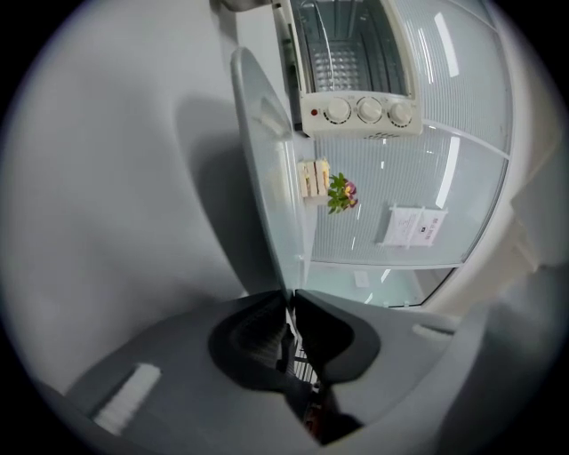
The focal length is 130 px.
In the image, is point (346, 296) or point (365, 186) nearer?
point (365, 186)

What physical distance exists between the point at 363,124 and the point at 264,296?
0.305m

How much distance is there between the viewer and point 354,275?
51.19 inches

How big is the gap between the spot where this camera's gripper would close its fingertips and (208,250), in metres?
0.076

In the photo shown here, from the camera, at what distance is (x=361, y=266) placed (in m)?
1.028

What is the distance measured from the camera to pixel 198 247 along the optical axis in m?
0.071

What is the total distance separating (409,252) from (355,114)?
1.163 m

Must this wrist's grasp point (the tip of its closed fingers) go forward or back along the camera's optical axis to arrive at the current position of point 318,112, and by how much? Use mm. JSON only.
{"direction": "forward", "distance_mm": 94}

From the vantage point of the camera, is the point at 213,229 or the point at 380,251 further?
the point at 380,251

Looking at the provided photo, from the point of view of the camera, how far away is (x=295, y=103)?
9.14 inches

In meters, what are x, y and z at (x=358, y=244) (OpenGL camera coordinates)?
(0.547, -0.147, -0.937)

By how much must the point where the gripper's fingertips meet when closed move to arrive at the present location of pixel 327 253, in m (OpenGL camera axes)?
(0.332, -0.181, -0.956)

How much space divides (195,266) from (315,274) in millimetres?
1479

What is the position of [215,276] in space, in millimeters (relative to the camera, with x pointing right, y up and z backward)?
(-50, -36, -84)

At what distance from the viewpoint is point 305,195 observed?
330mm

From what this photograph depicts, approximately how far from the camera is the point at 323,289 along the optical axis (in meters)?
1.521

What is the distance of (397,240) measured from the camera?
817 millimetres

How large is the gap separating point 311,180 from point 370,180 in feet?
1.944

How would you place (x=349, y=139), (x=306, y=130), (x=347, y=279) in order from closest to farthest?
(x=306, y=130) → (x=349, y=139) → (x=347, y=279)

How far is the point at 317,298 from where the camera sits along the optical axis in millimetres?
81

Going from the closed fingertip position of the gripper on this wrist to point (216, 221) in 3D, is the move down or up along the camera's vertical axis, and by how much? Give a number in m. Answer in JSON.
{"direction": "up", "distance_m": 0.056}

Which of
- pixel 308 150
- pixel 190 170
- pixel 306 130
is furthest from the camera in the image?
pixel 308 150

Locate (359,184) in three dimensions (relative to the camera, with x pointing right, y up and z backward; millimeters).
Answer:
(428, 241, -708)

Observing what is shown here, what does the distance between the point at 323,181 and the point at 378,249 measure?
92.4cm

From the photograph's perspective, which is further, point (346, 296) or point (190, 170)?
point (346, 296)

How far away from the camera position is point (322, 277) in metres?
1.417

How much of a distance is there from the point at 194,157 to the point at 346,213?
2.925 ft
